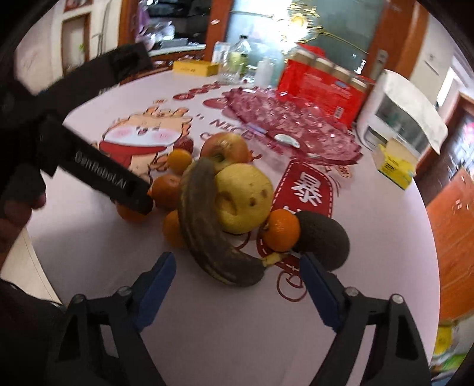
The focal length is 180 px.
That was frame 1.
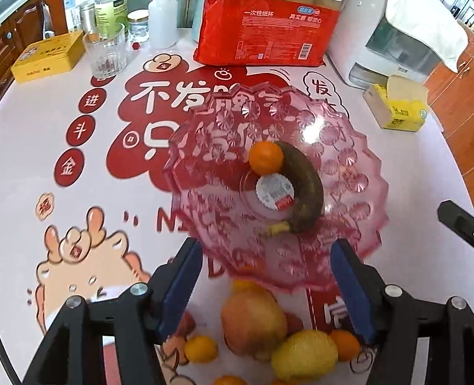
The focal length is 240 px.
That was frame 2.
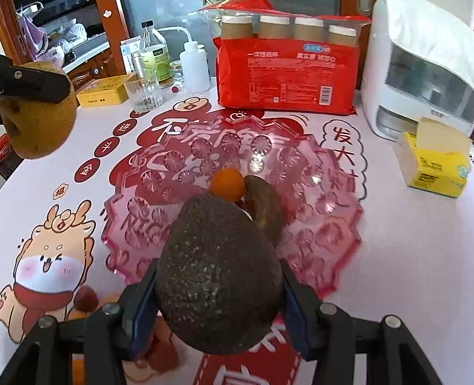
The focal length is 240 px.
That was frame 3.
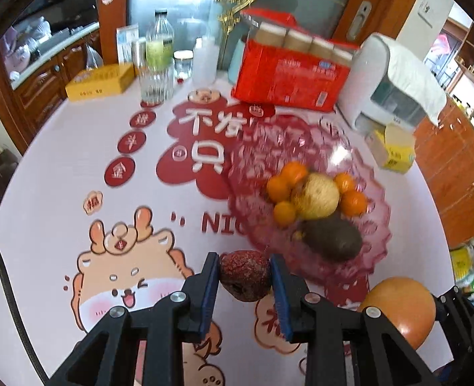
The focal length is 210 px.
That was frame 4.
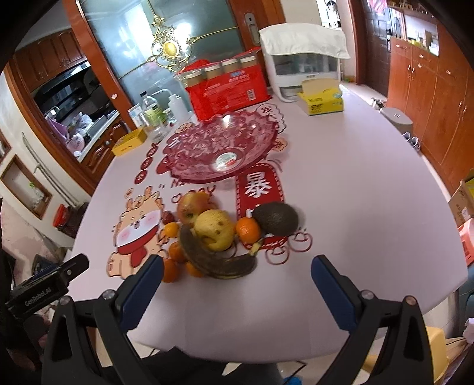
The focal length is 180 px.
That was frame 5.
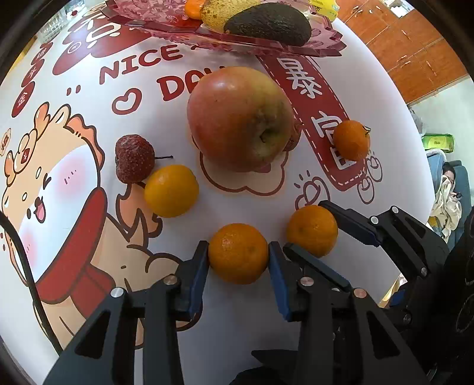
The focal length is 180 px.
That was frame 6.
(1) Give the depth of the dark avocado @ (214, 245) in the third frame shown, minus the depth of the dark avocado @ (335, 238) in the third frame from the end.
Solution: -0.129m.
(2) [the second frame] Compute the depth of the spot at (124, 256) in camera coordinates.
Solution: About 0.258m.
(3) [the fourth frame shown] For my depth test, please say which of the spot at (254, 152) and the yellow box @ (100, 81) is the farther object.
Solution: The yellow box @ (100, 81).
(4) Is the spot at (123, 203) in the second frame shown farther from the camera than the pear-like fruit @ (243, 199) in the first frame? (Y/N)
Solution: Y.
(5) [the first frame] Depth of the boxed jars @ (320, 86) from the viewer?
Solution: About 0.436m.
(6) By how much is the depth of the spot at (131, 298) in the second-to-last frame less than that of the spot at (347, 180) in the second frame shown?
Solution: 0.244m.
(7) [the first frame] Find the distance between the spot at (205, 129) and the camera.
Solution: About 0.325m.
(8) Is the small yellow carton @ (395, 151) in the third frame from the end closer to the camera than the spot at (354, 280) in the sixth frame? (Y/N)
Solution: N.
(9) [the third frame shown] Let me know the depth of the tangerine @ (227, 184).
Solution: About 0.284m.
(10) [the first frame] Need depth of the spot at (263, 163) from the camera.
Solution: About 0.294m.
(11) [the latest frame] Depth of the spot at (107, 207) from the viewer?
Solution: About 0.112m.
